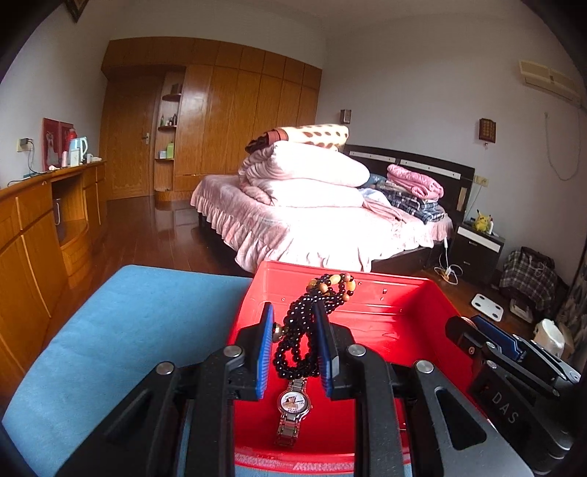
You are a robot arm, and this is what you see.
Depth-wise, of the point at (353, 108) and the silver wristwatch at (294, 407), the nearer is the silver wristwatch at (294, 407).
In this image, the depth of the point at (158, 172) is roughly two hundred seventy-nine centimetres.
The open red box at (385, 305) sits thirty centimetres from the camera.
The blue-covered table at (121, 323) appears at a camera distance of twenty-two centimetres.
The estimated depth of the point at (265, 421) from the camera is fifteen centimetres.
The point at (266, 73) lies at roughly two hundred seventy-two centimetres from the camera.
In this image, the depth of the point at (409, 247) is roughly one hundred thirty-eight centimetres.
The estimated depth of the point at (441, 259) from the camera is one hundred seventy-six centimetres.
